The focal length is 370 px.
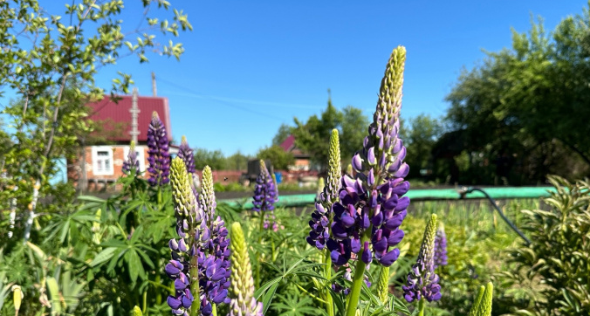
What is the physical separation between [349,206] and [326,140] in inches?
1123

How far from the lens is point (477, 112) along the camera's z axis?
2737cm

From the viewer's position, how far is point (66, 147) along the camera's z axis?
15.8 feet

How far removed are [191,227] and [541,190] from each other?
9.72 meters

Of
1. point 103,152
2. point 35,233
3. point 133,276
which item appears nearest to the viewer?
point 133,276

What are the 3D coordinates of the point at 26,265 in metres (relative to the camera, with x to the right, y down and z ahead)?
(-2.83, 1.14, 3.97)

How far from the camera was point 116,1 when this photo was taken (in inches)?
171

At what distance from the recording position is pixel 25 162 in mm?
4289

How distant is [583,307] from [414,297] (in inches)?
54.9

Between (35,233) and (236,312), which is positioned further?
(35,233)

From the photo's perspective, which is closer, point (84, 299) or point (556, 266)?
point (556, 266)

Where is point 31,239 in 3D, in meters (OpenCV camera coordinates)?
(-3.15, 0.98, 4.50)

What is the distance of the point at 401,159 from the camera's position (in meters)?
1.10

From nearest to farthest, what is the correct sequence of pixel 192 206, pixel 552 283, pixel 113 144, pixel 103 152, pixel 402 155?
pixel 402 155
pixel 192 206
pixel 552 283
pixel 113 144
pixel 103 152

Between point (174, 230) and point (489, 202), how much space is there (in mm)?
8465

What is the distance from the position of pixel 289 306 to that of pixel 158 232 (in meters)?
0.98

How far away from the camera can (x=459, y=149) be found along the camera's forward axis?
3042 centimetres

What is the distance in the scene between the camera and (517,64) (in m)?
24.2

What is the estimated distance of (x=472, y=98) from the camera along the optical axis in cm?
2821

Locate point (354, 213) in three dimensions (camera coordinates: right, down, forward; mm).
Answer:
(180, 166, 1105)

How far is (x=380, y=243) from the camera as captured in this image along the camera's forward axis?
1.11 m

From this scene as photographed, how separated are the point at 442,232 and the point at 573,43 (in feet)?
75.7
